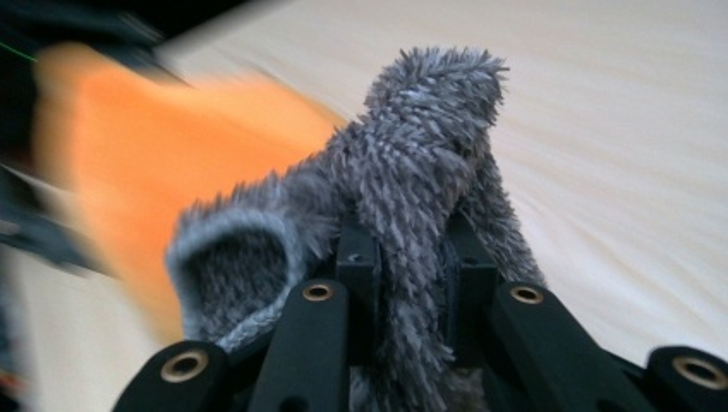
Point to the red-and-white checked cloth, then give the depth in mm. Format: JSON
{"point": null, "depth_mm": null}
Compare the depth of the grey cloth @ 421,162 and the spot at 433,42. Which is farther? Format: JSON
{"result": "spot at 433,42"}
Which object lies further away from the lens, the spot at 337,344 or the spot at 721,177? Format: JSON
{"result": "spot at 721,177"}
